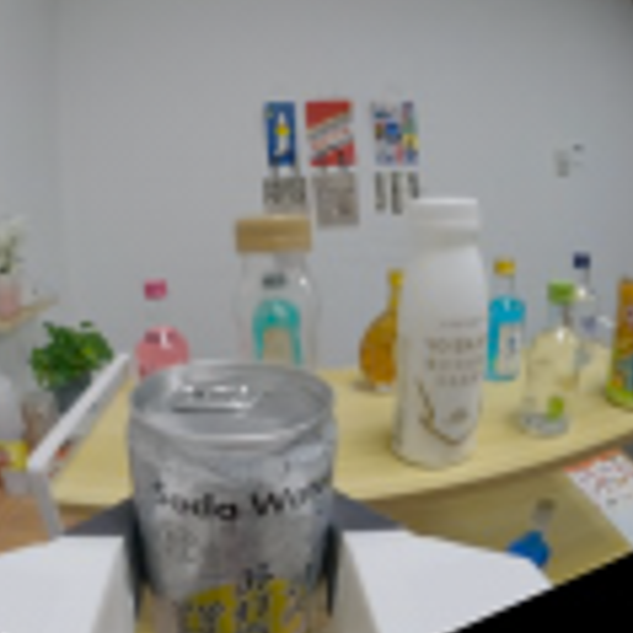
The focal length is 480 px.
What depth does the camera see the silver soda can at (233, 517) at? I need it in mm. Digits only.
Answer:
94
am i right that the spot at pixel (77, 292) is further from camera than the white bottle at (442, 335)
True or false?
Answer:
true
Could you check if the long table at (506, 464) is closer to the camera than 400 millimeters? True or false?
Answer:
true
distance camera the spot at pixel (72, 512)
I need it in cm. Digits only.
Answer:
21.8
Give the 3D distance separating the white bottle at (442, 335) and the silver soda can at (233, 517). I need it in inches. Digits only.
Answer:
6.6
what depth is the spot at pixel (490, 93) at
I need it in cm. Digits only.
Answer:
197.9
